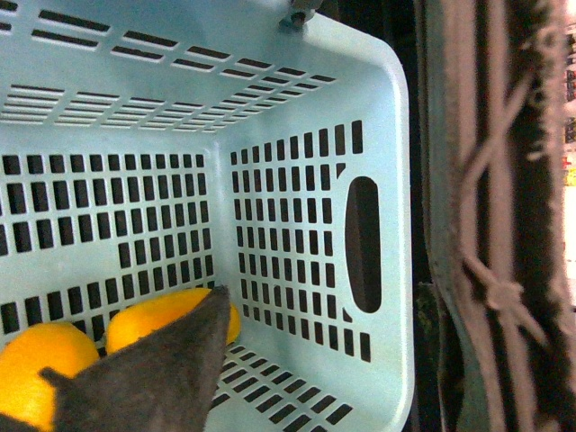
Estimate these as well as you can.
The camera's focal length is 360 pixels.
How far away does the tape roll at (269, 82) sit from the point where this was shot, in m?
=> Not found
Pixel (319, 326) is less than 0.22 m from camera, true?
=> Nope
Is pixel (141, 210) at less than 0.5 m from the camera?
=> Yep
